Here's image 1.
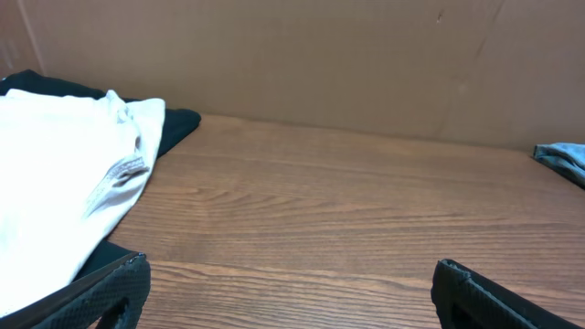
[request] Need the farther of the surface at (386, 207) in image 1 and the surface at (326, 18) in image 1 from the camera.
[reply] the surface at (326, 18) in image 1
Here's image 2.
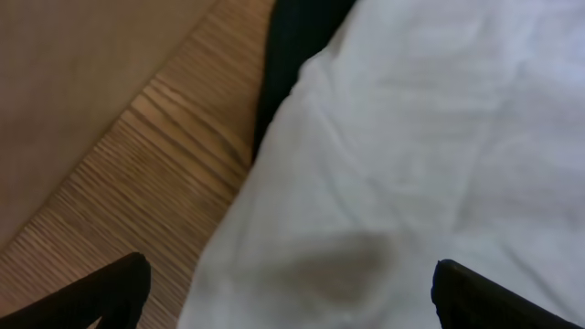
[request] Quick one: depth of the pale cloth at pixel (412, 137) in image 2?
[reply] about 16.4 cm
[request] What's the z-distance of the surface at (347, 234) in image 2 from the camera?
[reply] about 15.4 cm
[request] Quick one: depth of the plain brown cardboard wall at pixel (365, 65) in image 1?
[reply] about 55.3 cm
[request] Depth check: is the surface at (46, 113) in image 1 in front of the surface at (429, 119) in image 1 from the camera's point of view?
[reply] yes
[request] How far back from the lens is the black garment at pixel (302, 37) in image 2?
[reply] about 19.6 cm
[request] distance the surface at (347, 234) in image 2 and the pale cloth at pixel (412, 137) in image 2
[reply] about 6.4 cm
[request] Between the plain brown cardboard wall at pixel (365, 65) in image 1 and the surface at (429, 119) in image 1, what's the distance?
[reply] about 18.8 cm
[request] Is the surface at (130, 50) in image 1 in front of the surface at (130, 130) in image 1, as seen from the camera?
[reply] no
